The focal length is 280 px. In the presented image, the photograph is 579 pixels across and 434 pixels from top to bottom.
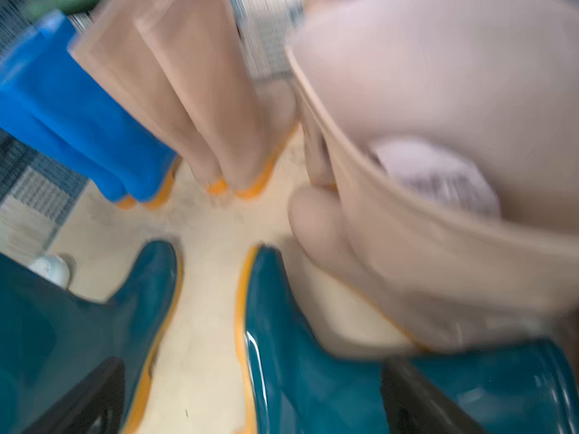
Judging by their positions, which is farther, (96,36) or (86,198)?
(86,198)

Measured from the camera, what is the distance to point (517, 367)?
26.4 centimetres

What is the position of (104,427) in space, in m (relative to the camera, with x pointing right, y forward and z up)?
(-0.057, 0.078, -0.060)

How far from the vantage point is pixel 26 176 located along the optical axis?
53.4 cm

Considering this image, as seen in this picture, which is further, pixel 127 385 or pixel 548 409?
pixel 127 385

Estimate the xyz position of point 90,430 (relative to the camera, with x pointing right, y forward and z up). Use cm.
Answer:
(-5.8, 7.4, -5.8)

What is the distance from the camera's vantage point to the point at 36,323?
213 millimetres

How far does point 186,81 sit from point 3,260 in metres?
0.221

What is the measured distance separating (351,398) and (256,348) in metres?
0.093

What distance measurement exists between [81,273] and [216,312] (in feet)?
1.009

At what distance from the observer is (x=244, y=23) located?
0.557 m

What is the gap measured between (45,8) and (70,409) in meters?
0.617

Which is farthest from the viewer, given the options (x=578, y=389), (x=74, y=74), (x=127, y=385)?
(x=74, y=74)

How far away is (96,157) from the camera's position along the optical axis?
0.380 meters

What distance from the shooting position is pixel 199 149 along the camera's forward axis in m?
0.423

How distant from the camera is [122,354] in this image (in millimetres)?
303

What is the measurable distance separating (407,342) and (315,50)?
0.281 m

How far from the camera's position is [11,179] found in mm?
509

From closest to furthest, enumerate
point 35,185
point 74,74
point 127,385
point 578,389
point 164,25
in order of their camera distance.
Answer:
point 164,25 → point 578,389 → point 127,385 → point 74,74 → point 35,185

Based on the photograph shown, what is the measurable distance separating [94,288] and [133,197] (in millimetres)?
164

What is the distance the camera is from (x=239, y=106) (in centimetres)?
35.4

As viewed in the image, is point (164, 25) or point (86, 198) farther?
point (86, 198)

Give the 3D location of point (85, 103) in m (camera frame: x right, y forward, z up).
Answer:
(-0.285, 0.354, 0.148)
